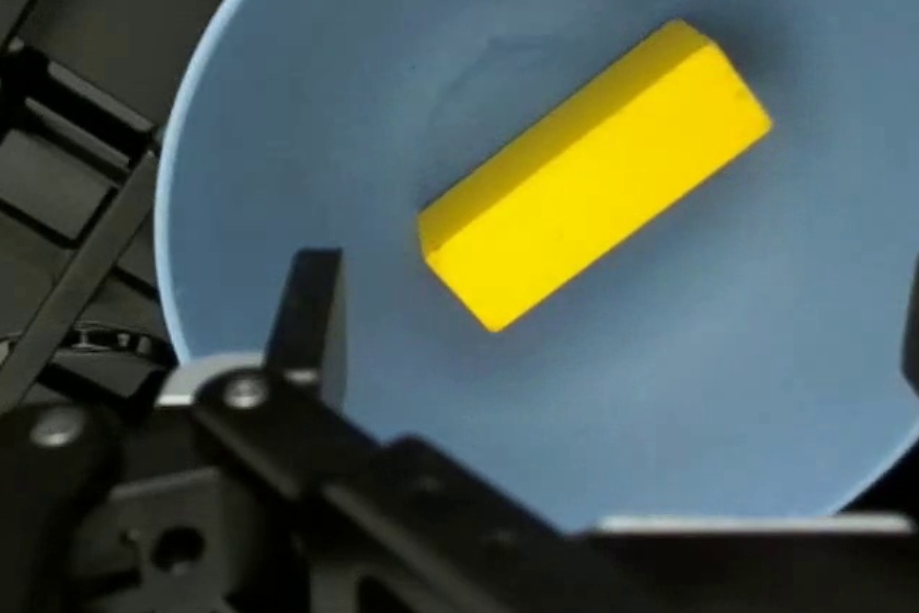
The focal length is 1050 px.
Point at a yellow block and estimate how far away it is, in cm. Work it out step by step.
Pixel: (659, 122)
Edges: (445, 281), (730, 67)
Size in the image = √((730 - 445)² + (281 - 67)²) = 356 px
Actual size ≈ 8.0 cm
Distance from the camera = focal length × actual size / size in the image = 1050 × 8.0 / 356 = 23.6 cm
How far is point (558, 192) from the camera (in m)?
0.239
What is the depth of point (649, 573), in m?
0.089
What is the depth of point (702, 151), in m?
0.237
